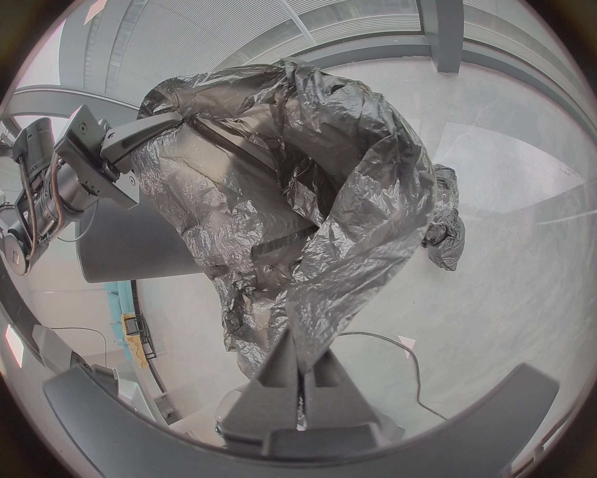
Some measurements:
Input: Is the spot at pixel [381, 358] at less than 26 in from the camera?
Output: Yes
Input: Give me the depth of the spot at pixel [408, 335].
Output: 11 in
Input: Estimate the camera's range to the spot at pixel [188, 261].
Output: 15 in
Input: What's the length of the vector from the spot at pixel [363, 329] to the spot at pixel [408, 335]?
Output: 4 in
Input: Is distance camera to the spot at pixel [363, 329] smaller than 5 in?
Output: No
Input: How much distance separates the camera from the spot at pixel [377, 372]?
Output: 12 in
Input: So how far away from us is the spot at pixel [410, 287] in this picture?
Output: 11 in
